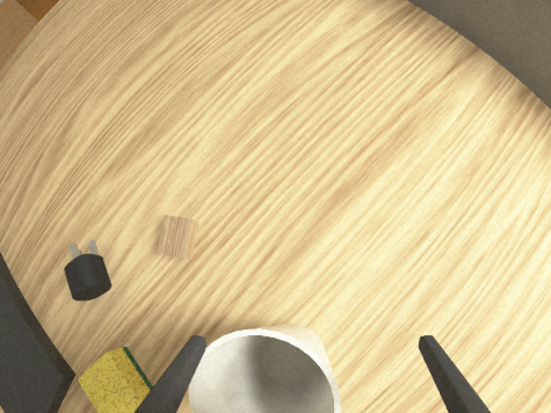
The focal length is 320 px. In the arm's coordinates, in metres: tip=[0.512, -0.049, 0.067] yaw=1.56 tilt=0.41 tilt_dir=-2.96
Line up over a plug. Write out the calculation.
Plug: at (87, 274)
Where the gripper would land: (324, 314)
Error right in the picture ≈ -0.202 m
Error up in the picture ≈ 0.026 m
Picture right, in the arm's axes = (cos(yaw), sin(yaw)) = (cos(1.56), sin(1.56)) = (0.011, 1.000)
Picture up, in the arm's axes = (-sin(yaw), cos(yaw)) = (-1.000, 0.011)
Move = error right * picture right + error up * picture up = -0.202 * (0.011, 1.000) + 0.026 * (-1.000, 0.011) = (-0.028, -0.202) m
Target = tip + move = (0.512, -0.049) + (-0.028, -0.202) = (0.484, -0.251) m
Length of the move = sqrt((-0.028)^2 + (-0.202)^2) = 0.204 m
Lined up before moving (within 0.02 m)? 0.204 >= 0.02, so no
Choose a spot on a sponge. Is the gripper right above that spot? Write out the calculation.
Sponge: at (116, 388)
Where the gripper would land: (324, 314)
Error right in the picture ≈ -0.173 m
Error up in the picture ≈ -0.072 m
Picture right, in the arm's axes = (cos(yaw), sin(yaw)) = (cos(1.56), sin(1.56)) = (0.011, 1.000)
Picture up, in the arm's axes = (-sin(yaw), cos(yaw)) = (-1.000, 0.011)
Move = error right * picture right + error up * picture up = -0.173 * (0.011, 1.000) + (-0.072) * (-1.000, 0.011) = (0.070, -0.174) m
Target = tip + move = (0.512, -0.049) + (0.070, -0.174) = (0.582, -0.223) m
Length of the move = sqrt(0.070^2 + (-0.174)^2) = 0.188 m
Lined up (within 0.02 m)? 0.188 >= 0.02, so no
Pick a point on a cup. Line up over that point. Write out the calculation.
Cup: at (267, 395)
Where the gripper would land: (324, 314)
Error right in the picture ≈ -0.039 m
Error up in the picture ≈ -0.057 m
Picture right, in the arm's axes = (cos(yaw), sin(yaw)) = (cos(1.56), sin(1.56)) = (0.011, 1.000)
Picture up, in the arm's axes = (-sin(yaw), cos(yaw)) = (-1.000, 0.011)
Move = error right * picture right + error up * picture up = -0.039 * (0.011, 1.000) + (-0.057) * (-1.000, 0.011) = (0.057, -0.040) m
Target = tip + move = (0.512, -0.049) + (0.057, -0.040) = (0.569, -0.089) m
Length of the move = sqrt(0.057^2 + (-0.040)^2) = 0.070 m
Lined up before moving (within 0.02 m)? 0.070 >= 0.02, so no
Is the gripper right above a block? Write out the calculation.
Block: at (178, 237)
Where the gripper would land: (324, 314)
Error right in the picture ≈ -0.119 m
Error up in the picture ≈ 0.060 m
Picture right, in the arm's axes = (cos(yaw), sin(yaw)) = (cos(1.56), sin(1.56)) = (0.011, 1.000)
Picture up, in the arm's axes = (-sin(yaw), cos(yaw)) = (-1.000, 0.011)
Move = error right * picture right + error up * picture up = -0.119 * (0.011, 1.000) + 0.060 * (-1.000, 0.011) = (-0.061, -0.118) m
Target = tip + move = (0.512, -0.049) + (-0.061, -0.118) = (0.451, -0.167) m
Length of the move = sqrt((-0.061)^2 + (-0.118)^2) = 0.133 m
Lined up (within 0.02 m)? 0.133 >= 0.02, so no
